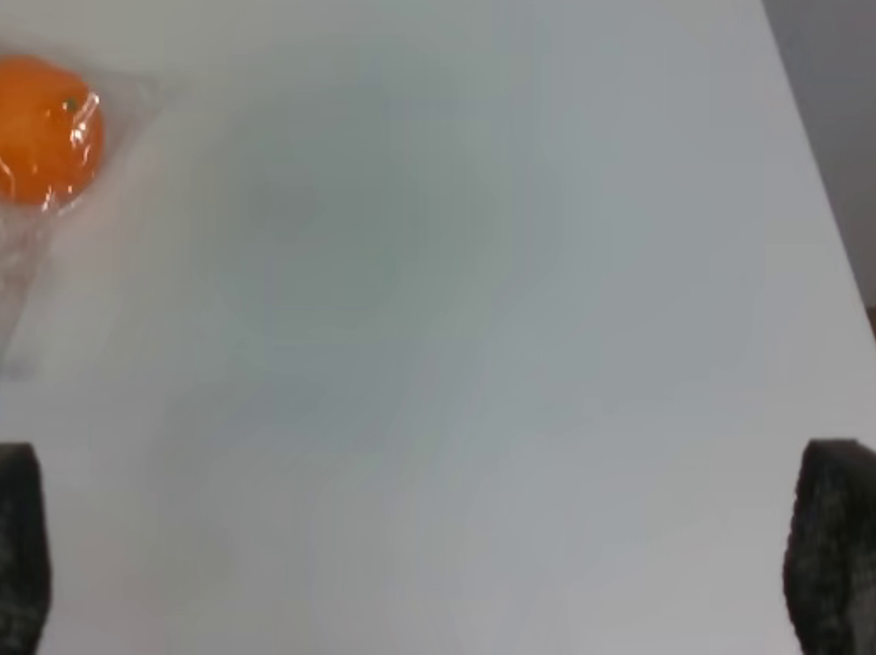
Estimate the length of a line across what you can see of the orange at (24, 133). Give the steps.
Real span ≈ 7.0 cm
Edge pixels: (0, 195), (52, 65)
Span in the image = sqrt((52 - 0)^2 + (195 - 65)^2) = 140 px
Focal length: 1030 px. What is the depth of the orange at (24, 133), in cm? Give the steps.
Distance = focal length * real span / span in the image = 1030 * 7.0 / 140 = 51.5 cm
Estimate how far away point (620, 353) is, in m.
0.495
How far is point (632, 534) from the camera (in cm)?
44.5
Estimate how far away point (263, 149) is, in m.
0.559
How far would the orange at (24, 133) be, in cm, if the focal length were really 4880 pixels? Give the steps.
Distance = focal length * real span / span in the image = 4880 * 7.0 / 140 = 244.0 cm
